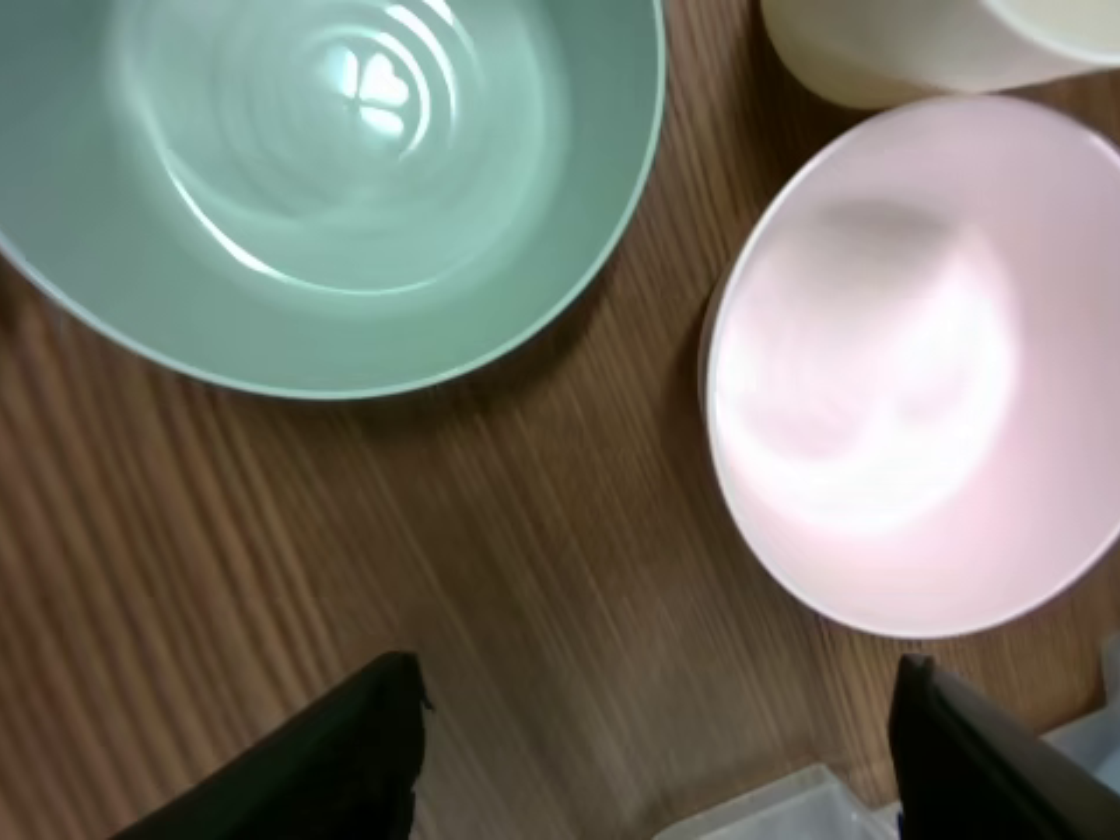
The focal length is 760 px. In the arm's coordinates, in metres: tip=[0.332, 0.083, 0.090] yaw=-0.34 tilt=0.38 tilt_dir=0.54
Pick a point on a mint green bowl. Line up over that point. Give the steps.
Mint green bowl: at (311, 187)
Where the gripper would land: (555, 485)
Gap right in the picture ≈ -0.054 m
Gap up in the picture ≈ 0.072 m
Picture right, in the arm's axes = (cos(yaw), sin(yaw)) = (cos(-0.34), sin(-0.34)) = (0.943, -0.333)
Picture up, in the arm's axes = (-sin(yaw), cos(yaw)) = (0.333, 0.943)
Move = gap right × picture right + gap up × picture up = -0.054 × (0.943, -0.333) + 0.072 × (0.333, 0.943) = (-0.027, 0.086) m
New position = tip + move = (0.332, 0.083) + (-0.027, 0.086) = (0.305, 0.169) m
Distance to move = √((-0.027)² + 0.086²) = 0.090 m
Lined up already (within 0.02 m)? 0.090 ≥ 0.02, so no
